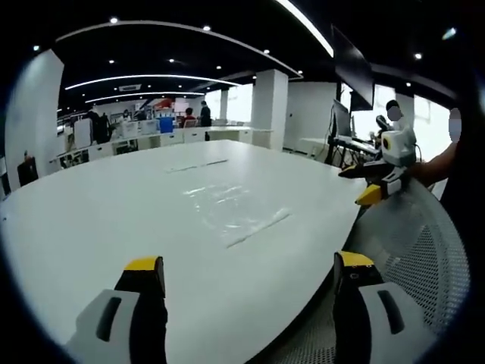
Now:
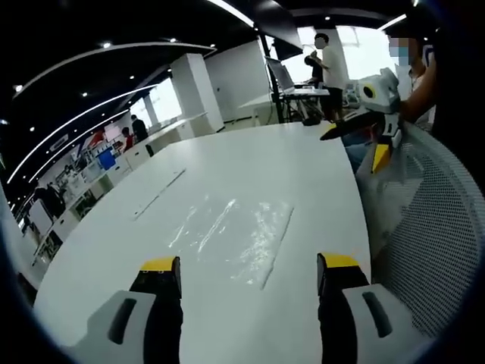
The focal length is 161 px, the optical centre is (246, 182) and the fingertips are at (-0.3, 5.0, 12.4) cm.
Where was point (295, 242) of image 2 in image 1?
[274, 233]
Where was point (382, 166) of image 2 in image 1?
[370, 202]
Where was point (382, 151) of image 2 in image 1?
[371, 189]
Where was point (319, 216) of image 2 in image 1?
[305, 227]
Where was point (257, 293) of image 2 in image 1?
[222, 248]
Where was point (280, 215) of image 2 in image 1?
[276, 213]
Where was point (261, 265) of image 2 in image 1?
[236, 234]
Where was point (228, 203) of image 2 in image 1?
[243, 191]
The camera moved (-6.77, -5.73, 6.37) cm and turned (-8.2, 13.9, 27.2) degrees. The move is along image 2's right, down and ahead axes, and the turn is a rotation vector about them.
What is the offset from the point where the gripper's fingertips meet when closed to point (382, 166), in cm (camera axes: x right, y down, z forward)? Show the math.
Match in image 1: (370, 202)
Lens distortion: too large to triangulate
Depth by eye: about 16.8 cm
Right of the camera: about 19.4 cm
Down from the camera: about -2.2 cm
Offset = (right, down, depth) - fingertips = (19.4, -2.2, 16.8) - (-0.3, 5.0, 12.4) = (19.7, -7.2, 4.4) cm
Is that point where the fingertips would close? no
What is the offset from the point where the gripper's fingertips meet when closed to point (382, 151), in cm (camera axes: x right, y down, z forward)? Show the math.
Match in image 1: (371, 189)
Lens distortion: too large to triangulate
Depth by eye: about 16.5 cm
Right of the camera: about 19.4 cm
Down from the camera: about -4.4 cm
Offset = (right, down, depth) - fingertips = (19.4, -4.4, 16.5) - (-0.3, 5.0, 12.4) = (19.7, -9.4, 4.1) cm
Is that point where the fingertips would close? no
